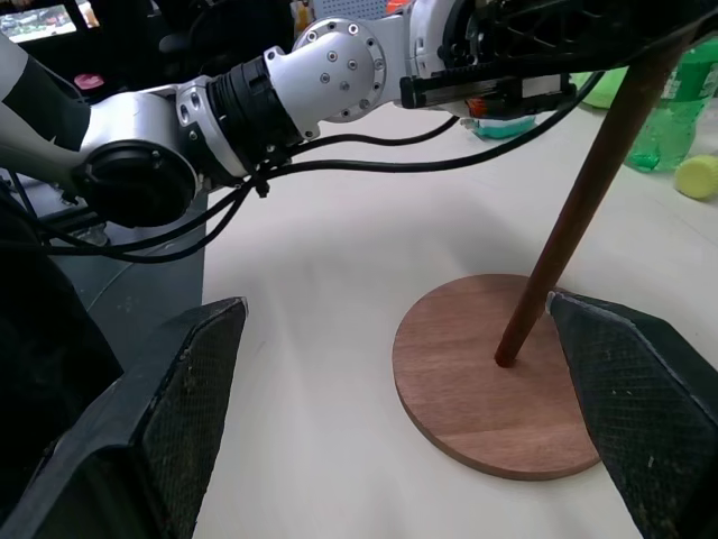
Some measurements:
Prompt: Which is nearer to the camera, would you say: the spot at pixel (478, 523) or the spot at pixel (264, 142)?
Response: the spot at pixel (478, 523)

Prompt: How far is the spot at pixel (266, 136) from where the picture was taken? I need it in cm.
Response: 25.6 centimetres

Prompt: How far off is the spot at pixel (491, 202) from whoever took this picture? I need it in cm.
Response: 38.4 centimetres

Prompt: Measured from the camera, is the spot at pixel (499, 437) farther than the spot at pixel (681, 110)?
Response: no

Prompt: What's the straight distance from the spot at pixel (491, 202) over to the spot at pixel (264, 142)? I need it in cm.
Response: 21.4 centimetres

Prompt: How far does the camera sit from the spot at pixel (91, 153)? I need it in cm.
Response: 23.9 centimetres

